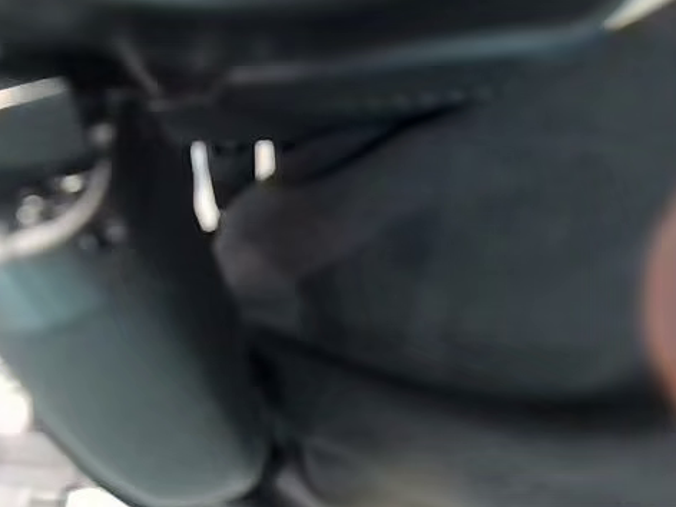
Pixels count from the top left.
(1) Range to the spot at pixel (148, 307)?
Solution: I'd say 5.8 centimetres.
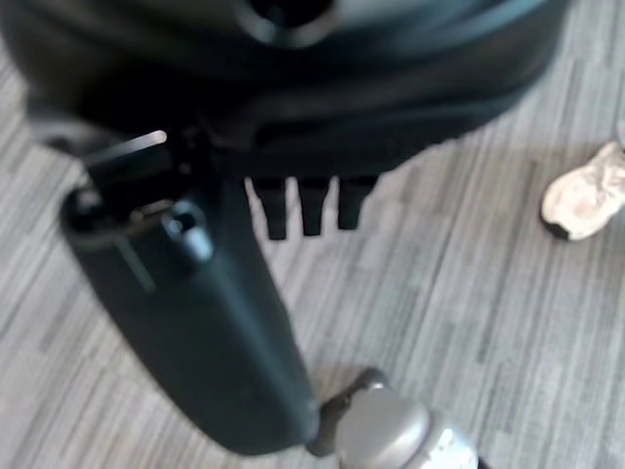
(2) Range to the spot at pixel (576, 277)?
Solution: I'd say 57.7 centimetres.
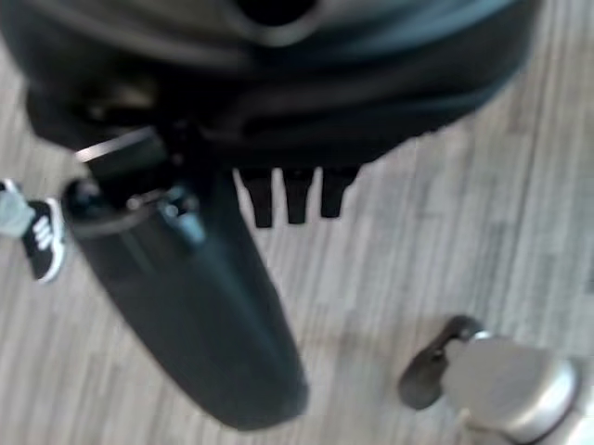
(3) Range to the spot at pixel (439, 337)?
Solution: I'd say 51.8 centimetres.
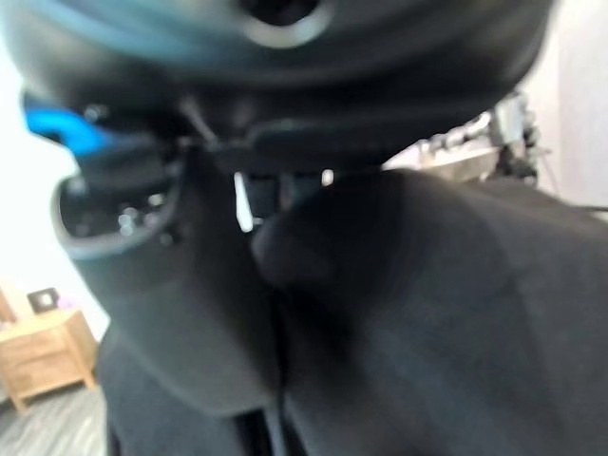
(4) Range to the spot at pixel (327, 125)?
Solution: I'd say 6.6 centimetres.
